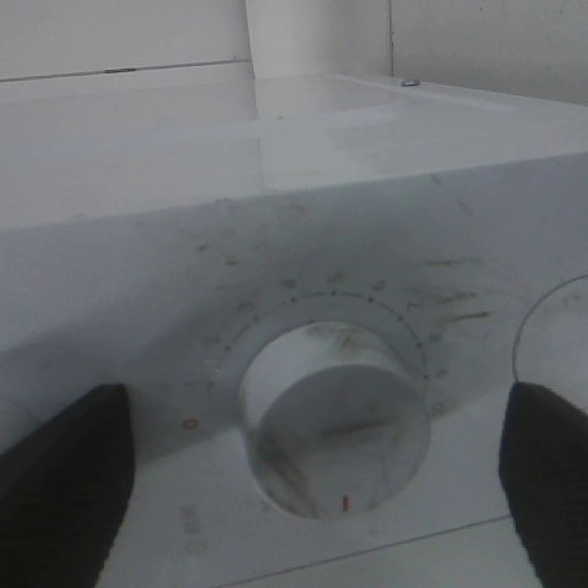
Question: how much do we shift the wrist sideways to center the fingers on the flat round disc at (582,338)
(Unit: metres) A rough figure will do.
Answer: Looks like 0.06 m to the right.

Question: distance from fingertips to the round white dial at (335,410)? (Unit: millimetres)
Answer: 7 mm from the fingertips.

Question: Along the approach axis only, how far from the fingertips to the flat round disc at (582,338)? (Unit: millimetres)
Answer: Still 26 mm.

